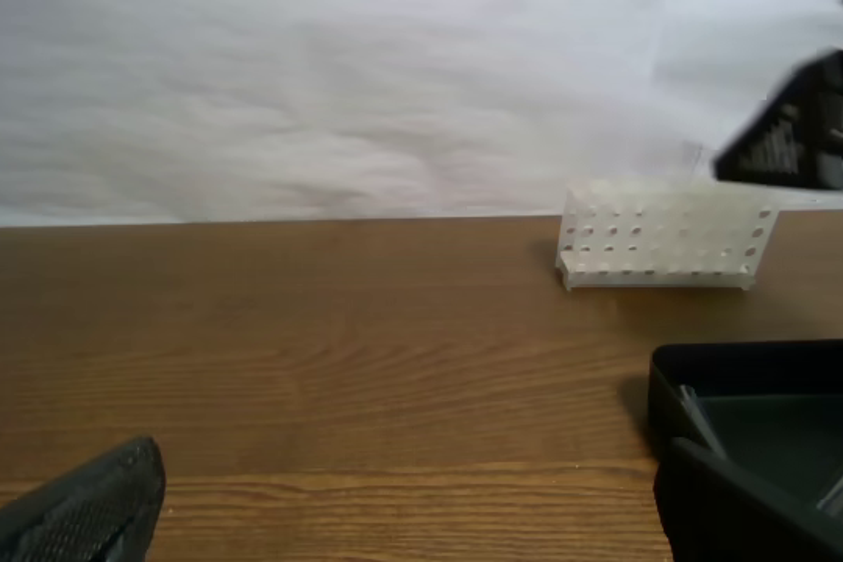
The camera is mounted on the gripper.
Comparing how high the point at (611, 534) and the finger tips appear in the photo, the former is lower.
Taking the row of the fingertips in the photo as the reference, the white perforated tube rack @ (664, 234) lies above it.
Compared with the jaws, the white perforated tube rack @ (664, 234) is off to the right.
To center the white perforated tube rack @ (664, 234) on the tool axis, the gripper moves 0.225 m to the right and 0.091 m down.
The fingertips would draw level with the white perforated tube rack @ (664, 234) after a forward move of 0.368 m.
